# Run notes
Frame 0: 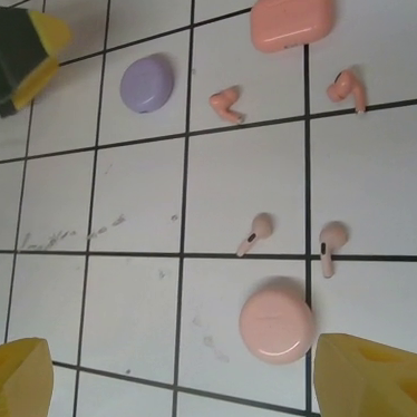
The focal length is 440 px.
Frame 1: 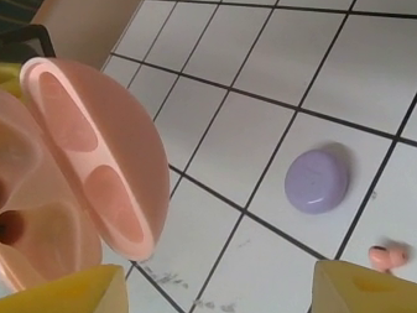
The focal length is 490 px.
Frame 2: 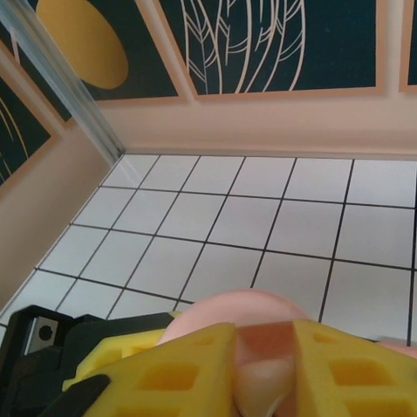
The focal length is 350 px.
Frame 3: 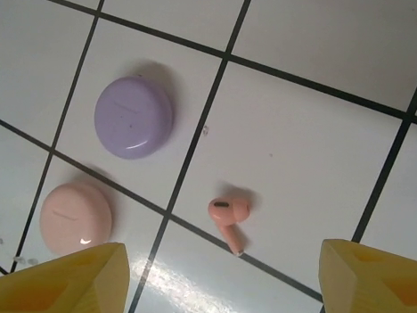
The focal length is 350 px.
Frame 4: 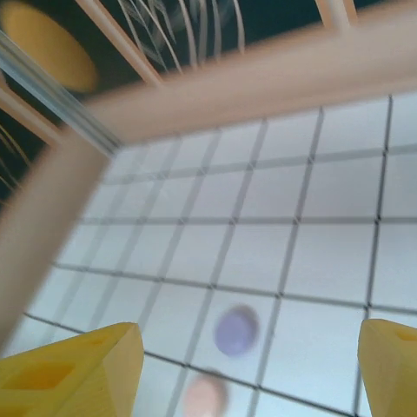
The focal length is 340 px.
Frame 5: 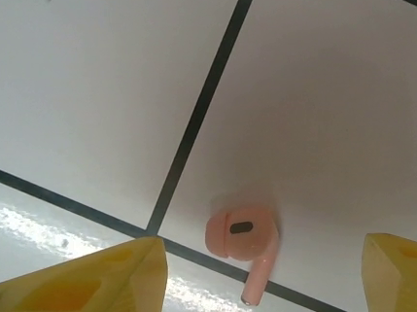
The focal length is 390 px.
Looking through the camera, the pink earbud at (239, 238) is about 10.8 centimeters away.
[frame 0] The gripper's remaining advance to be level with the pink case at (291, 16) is 27.3 centimeters.
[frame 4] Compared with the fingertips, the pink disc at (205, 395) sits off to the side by 4.3 centimeters left.
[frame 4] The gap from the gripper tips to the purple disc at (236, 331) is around 30.2 centimeters.
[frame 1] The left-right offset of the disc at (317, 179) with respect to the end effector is 7.6 centimeters right.
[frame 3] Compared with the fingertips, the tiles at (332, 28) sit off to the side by 5.8 centimeters right.
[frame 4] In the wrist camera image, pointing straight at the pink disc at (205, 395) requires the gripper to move down.
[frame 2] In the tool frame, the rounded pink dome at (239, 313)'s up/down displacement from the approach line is 0.4 centimeters up.
